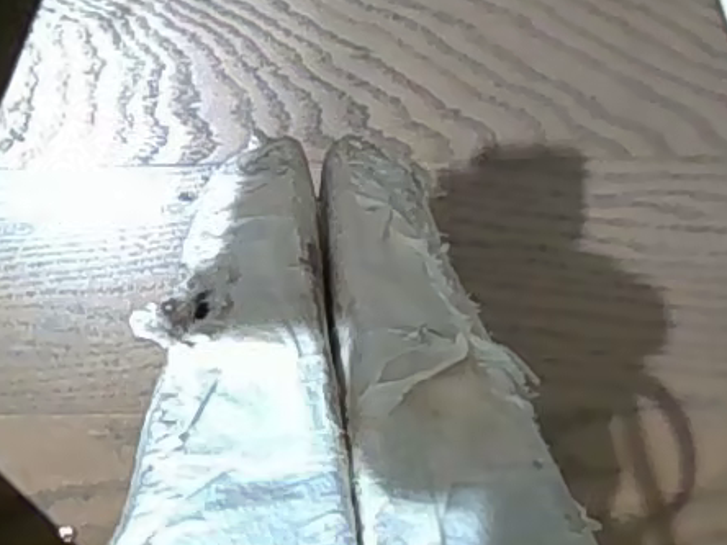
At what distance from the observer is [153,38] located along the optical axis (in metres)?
0.53

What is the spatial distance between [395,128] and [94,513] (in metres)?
0.26

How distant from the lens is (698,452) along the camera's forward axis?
592mm

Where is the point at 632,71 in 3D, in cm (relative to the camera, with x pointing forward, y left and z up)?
(55.9, -13.5, 10.3)

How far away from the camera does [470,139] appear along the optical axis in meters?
0.56

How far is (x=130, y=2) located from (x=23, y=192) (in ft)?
0.37

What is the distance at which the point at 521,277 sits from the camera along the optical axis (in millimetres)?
568

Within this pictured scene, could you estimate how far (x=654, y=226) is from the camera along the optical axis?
1.875 feet

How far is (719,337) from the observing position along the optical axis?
583mm

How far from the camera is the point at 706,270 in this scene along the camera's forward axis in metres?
0.58

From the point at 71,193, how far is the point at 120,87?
0.06 metres

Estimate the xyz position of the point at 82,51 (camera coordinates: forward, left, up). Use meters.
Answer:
(0.531, 0.145, 0.114)

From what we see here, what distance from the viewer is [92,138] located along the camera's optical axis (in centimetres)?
53.8

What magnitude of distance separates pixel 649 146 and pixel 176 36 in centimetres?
25.0

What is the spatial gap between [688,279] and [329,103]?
0.21m

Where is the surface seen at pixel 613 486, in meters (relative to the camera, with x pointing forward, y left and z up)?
(0.589, -0.130, -0.114)

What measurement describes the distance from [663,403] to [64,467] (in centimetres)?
32.1

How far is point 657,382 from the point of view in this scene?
1.914 feet
